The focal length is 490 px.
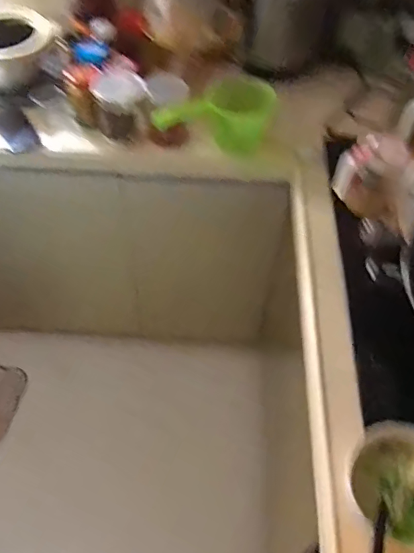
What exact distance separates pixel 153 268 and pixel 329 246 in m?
0.708

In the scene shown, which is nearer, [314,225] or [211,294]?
[314,225]

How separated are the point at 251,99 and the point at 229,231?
416mm

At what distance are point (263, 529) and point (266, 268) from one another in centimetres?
65.4

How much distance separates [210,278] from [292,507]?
0.647m

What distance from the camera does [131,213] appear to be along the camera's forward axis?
132.9 cm

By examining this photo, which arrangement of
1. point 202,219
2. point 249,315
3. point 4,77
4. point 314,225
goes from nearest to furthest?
point 314,225
point 4,77
point 202,219
point 249,315

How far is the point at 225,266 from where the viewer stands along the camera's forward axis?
1.379 meters

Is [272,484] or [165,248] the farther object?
[165,248]

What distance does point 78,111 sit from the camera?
40.71 inches

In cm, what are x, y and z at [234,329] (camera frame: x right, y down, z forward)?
(8.5, 16.4, 150.7)

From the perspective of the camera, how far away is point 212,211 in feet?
4.167

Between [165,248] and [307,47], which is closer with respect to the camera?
[307,47]

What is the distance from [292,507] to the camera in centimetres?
112.8

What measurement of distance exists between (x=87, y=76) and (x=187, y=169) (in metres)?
0.304

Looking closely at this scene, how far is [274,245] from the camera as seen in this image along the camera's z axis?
128.3cm

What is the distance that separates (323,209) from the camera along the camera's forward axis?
935mm

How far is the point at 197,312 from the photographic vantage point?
1.536 metres

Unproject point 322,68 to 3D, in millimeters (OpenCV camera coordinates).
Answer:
(268, -481, 1171)

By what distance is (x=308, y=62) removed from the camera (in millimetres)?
1167

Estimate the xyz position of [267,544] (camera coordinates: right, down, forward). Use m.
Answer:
(0.142, 0.628, 1.115)

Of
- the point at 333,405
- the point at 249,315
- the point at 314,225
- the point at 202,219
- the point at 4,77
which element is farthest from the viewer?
the point at 249,315

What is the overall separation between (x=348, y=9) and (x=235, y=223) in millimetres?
549
